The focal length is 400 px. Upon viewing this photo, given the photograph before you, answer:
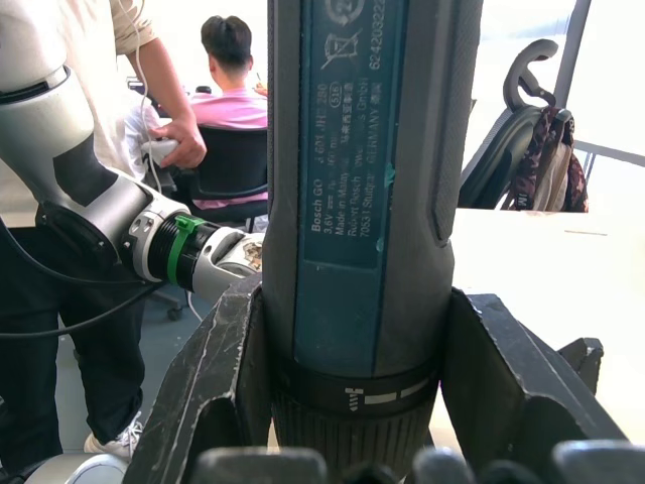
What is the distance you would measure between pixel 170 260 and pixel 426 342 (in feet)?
0.81

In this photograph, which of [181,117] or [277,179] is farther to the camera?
[181,117]

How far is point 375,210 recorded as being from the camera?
0.06 m

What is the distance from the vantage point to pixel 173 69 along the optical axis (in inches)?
33.29

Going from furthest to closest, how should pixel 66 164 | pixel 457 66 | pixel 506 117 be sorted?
pixel 506 117
pixel 66 164
pixel 457 66

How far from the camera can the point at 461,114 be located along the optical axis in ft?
0.21

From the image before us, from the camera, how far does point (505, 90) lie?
850 millimetres

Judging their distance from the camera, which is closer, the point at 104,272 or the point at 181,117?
the point at 104,272

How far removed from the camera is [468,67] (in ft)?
0.20

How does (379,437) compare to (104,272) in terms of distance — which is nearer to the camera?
(379,437)

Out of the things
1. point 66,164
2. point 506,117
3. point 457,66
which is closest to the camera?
point 457,66

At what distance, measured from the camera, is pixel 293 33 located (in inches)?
2.40

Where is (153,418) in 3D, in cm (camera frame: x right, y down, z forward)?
(-2.5, 2.6, 5.7)

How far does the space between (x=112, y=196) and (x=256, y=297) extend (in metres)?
0.26

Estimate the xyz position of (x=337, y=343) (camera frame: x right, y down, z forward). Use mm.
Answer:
(3, 19, 72)

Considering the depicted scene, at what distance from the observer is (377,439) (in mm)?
80

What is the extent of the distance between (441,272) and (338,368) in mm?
26

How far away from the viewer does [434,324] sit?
0.08 m

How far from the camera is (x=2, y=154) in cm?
25.0

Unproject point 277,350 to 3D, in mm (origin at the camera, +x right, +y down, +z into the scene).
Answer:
(-9, 22, 79)

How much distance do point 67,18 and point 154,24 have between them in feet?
0.74

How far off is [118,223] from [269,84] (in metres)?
0.26

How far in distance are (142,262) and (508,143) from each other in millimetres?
777
